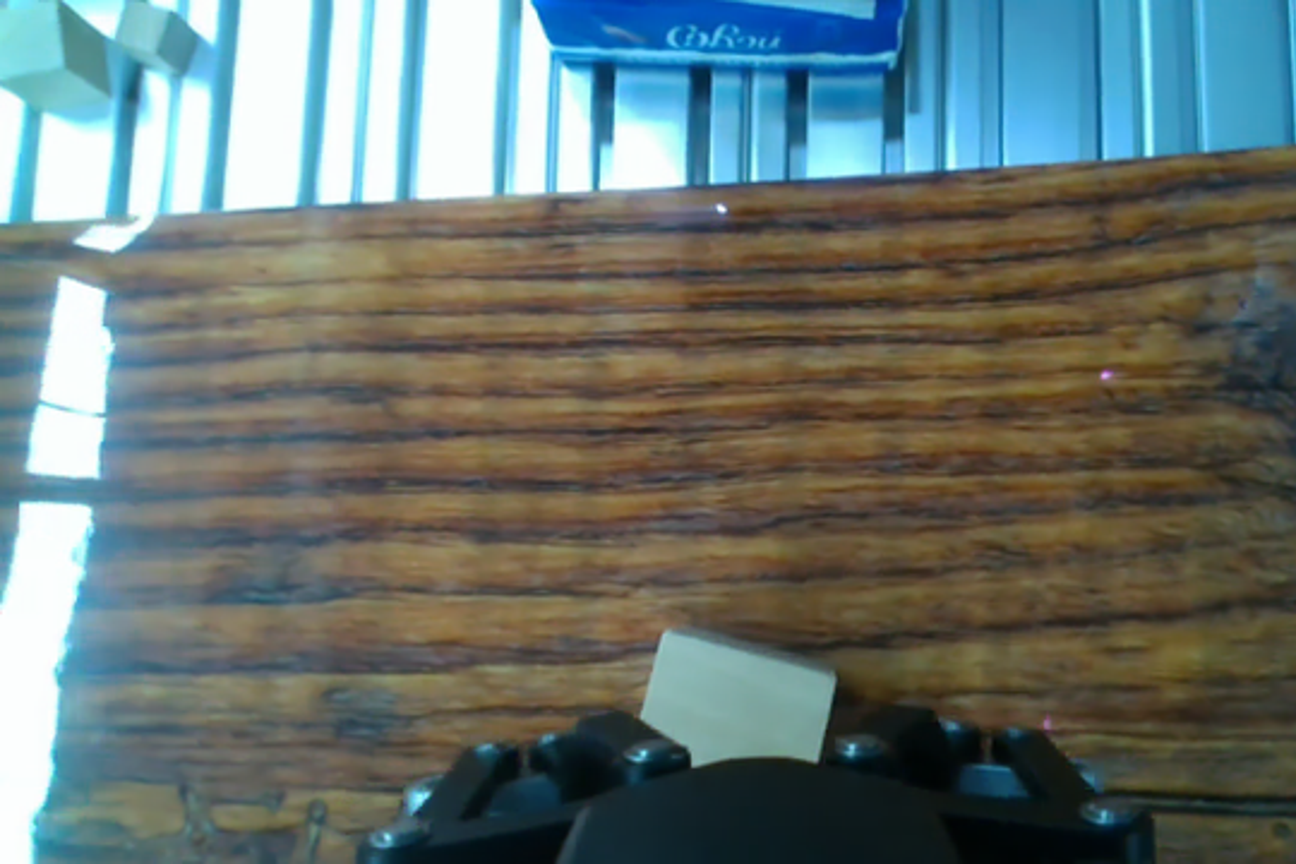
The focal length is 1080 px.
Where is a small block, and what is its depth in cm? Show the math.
Pixel: (738, 704)
Edges: (649, 684), (823, 730)
Size in pixels = √((823 - 649)² + (730 - 684)²) = 180 px
Physical size ≈ 6.0 cm
Depth = focal length × physical size / size in pixels = 1080 × 6.0 / 180 = 36.0 cm
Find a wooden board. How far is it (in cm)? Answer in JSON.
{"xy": [963, 433], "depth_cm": 42.6}
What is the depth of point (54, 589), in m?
0.428
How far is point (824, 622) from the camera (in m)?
0.418
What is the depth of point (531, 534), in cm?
42.6
